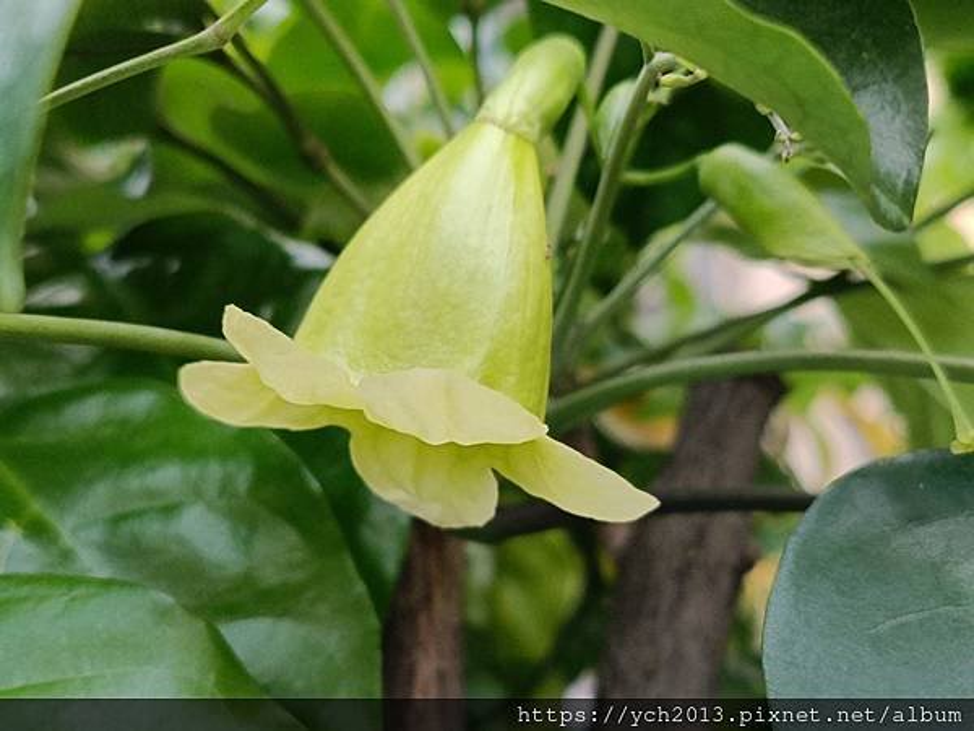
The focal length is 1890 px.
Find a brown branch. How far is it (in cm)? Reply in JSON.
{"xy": [668, 507], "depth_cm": 30.6}
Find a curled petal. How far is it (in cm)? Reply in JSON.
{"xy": [447, 408], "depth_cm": 22.1}
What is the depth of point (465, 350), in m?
0.231
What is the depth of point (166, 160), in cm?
36.9
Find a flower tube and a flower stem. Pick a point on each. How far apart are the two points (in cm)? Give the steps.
Flower tube: at (434, 330), depth ≈ 23.1 cm
Flower stem: at (603, 205), depth ≈ 25.7 cm
Difference in the image plane ≈ 2.8 cm
Depth difference = 25.7 − 23.1 = 2.6 cm
Straight-line distance = √(difference in the image plane² + depth difference²) = √(2.8² + 2.6²) = 3.8 cm
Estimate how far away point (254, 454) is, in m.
0.261
